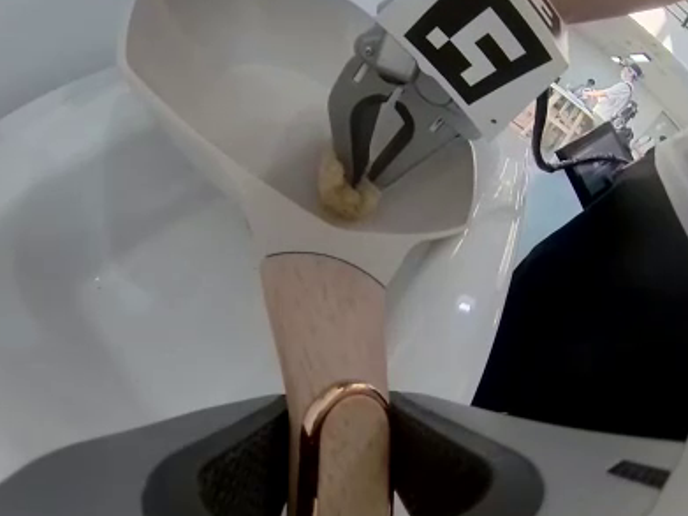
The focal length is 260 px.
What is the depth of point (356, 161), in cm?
22.2
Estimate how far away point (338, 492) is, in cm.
6.8
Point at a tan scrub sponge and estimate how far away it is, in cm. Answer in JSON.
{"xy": [351, 203], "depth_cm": 22.8}
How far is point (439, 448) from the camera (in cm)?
6.1
